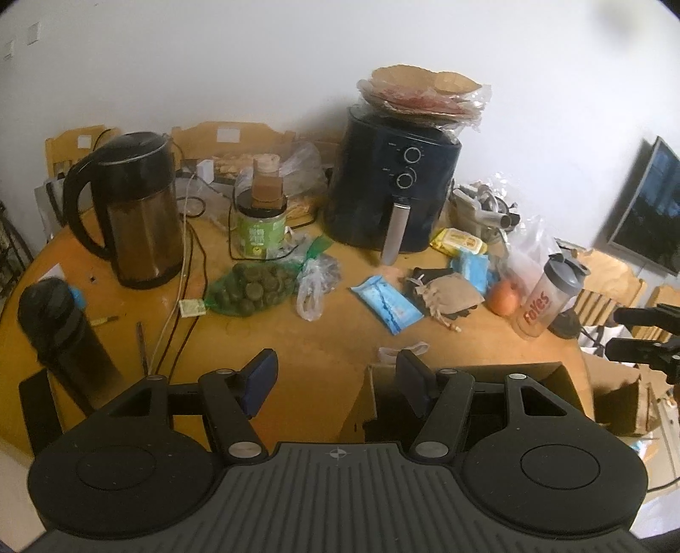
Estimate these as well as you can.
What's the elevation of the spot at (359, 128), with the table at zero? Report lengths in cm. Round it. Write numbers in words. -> Twenty-five centimetres.
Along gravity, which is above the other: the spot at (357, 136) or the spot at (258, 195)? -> The spot at (357, 136).
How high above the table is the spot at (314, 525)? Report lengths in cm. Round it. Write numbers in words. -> Thirty-four centimetres.
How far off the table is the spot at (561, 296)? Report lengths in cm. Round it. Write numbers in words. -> Thirteen centimetres.
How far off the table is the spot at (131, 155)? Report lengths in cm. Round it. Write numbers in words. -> Twenty-four centimetres.
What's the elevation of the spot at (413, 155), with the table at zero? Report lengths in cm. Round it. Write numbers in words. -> Twenty-three centimetres.
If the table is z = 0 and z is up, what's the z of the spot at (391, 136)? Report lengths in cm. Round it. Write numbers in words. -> Twenty-five centimetres.
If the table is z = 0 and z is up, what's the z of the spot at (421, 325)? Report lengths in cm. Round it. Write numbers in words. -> Zero centimetres.
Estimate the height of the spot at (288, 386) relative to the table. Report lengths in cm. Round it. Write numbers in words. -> Zero centimetres.
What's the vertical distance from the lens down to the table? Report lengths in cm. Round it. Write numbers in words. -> Thirty-nine centimetres.
